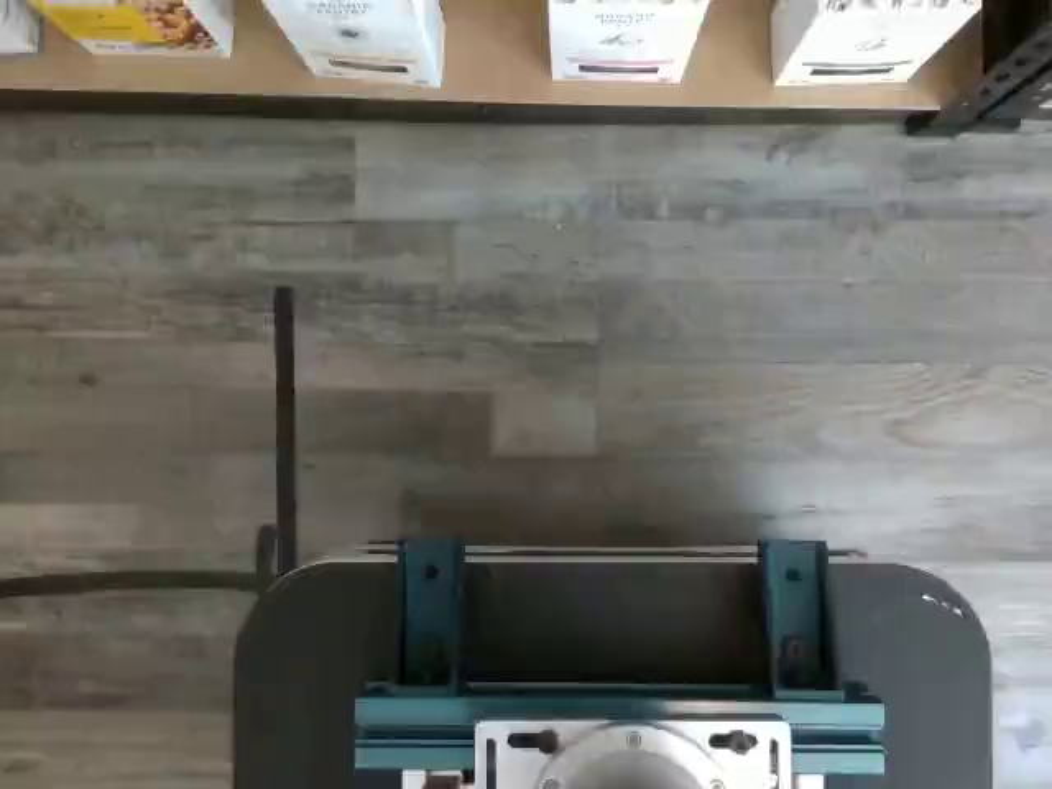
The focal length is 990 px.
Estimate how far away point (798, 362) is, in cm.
98.4
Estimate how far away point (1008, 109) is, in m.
0.921
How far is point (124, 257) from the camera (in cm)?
100.1
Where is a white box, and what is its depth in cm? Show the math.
Location: (827, 41)
Edges: (771, 42), (944, 42)
Size in the image = 944 - 771 = 173 px
Real size ~ 14.4 cm
Depth = focal length * real size / size in the image = 990 * 14.4 / 173 = 82.4 cm
